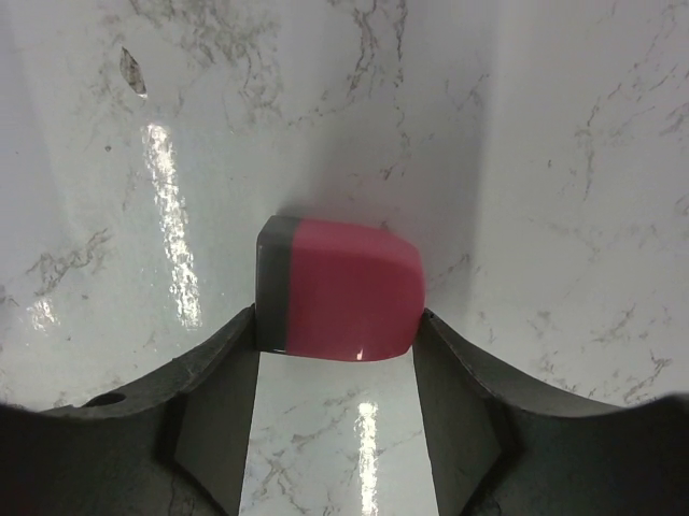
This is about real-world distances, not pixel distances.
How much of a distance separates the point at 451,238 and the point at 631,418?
108 mm

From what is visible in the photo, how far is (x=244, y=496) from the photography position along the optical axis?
195mm

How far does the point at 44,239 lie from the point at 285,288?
0.09 meters

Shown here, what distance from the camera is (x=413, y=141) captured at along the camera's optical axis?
0.13 metres

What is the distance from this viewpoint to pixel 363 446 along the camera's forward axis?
183 mm

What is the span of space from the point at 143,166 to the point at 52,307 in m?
0.07

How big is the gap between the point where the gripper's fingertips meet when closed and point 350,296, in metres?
0.02

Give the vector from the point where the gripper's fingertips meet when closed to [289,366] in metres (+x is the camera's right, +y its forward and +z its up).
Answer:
(-0.019, 0.017, -0.022)

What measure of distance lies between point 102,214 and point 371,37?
105mm

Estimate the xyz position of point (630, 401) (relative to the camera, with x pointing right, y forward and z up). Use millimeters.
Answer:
(119, 173, -59)

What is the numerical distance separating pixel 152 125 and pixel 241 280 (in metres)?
0.06

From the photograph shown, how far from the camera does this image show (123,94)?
12.8cm

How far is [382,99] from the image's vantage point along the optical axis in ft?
0.42

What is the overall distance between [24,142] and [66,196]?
0.02 meters

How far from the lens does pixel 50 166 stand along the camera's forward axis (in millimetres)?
136

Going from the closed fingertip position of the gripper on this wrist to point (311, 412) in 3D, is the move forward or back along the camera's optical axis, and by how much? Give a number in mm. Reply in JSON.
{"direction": "forward", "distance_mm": 27}

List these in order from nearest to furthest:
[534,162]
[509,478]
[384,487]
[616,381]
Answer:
[509,478], [534,162], [616,381], [384,487]

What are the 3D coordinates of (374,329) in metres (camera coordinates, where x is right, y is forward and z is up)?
(0.010, 0.134, -0.023)

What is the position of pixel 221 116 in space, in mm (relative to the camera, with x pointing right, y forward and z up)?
(-38, 130, 44)

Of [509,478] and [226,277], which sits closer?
[509,478]

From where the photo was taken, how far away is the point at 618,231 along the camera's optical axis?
144mm

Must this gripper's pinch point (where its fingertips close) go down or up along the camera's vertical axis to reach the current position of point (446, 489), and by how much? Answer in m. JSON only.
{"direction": "down", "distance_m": 0.036}

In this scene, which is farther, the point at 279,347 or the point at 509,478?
the point at 279,347

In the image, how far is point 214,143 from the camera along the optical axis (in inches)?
5.26

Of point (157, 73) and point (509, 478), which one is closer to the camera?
point (509, 478)

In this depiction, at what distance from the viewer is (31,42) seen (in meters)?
0.12

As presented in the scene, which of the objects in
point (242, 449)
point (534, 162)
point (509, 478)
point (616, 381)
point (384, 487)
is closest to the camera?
point (509, 478)
